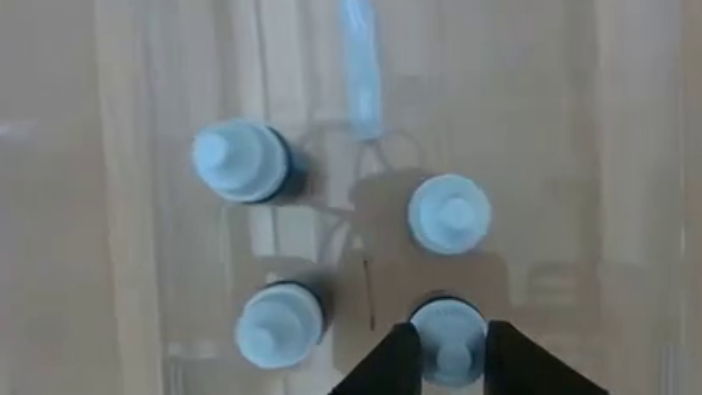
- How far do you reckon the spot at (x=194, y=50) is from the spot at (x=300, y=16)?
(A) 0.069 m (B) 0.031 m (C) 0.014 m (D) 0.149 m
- (B) 0.031 m
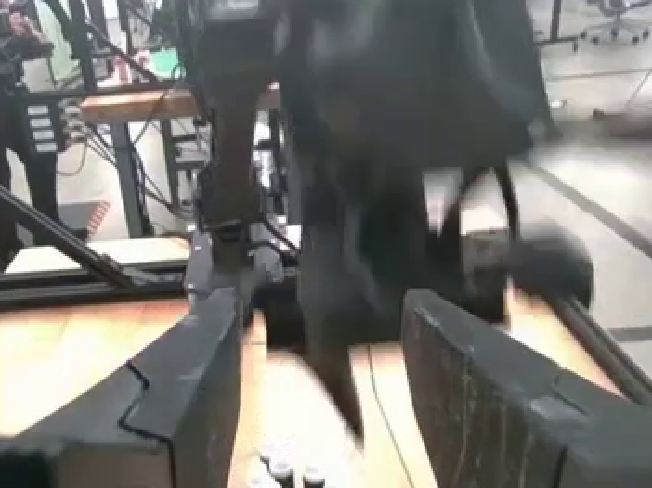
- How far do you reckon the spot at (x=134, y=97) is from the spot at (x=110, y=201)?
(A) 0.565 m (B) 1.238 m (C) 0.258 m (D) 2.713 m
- (B) 1.238 m
